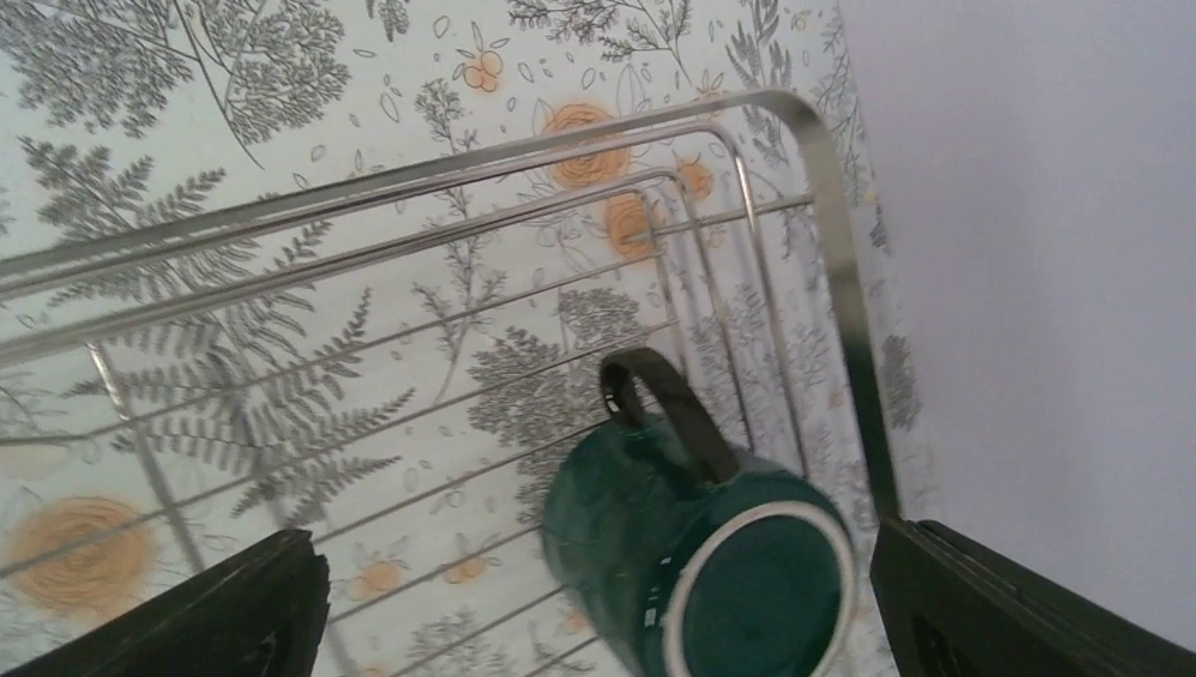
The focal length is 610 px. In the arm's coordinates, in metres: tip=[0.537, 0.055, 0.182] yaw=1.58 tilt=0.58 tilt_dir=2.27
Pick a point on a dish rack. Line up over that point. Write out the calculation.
Dish rack: at (102, 337)
Spot straight below the gripper: (430, 398)
Gap right in the picture: about -0.107 m
Gap up in the picture: about 0.029 m
Picture right, in the arm's axes = (cos(yaw), sin(yaw)) = (cos(1.58), sin(1.58)) = (-0.009, 1.000)
Picture up, in the arm's axes = (-sin(yaw), cos(yaw)) = (-1.000, -0.009)
Move = gap right * picture right + gap up * picture up = -0.107 * (-0.009, 1.000) + 0.029 * (-1.000, -0.009) = (-0.028, -0.107) m
New position = tip + move = (0.537, 0.055) + (-0.028, -0.107) = (0.509, -0.052) m
Length of the move = sqrt((-0.028)^2 + (-0.107)^2) = 0.111 m
Lined up already (within 0.02 m)? 0.111 >= 0.02, so no
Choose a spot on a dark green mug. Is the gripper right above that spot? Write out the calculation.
Dark green mug: at (700, 557)
Spot straight below the gripper: (430, 398)
Gap right in the picture: about 0.055 m
Gap up in the picture: about -0.034 m
Picture right, in the arm's axes = (cos(yaw), sin(yaw)) = (cos(1.58), sin(1.58)) = (-0.009, 1.000)
Picture up, in the arm's axes = (-sin(yaw), cos(yaw)) = (-1.000, -0.009)
Move = gap right * picture right + gap up * picture up = 0.055 * (-0.009, 1.000) + (-0.034) * (-1.000, -0.009) = (0.034, 0.055) m
New position = tip + move = (0.537, 0.055) + (0.034, 0.055) = (0.571, 0.110) m
Length of the move = sqrt(0.034^2 + 0.055^2) = 0.065 m
Lined up (within 0.02 m)? 0.065 >= 0.02, so no
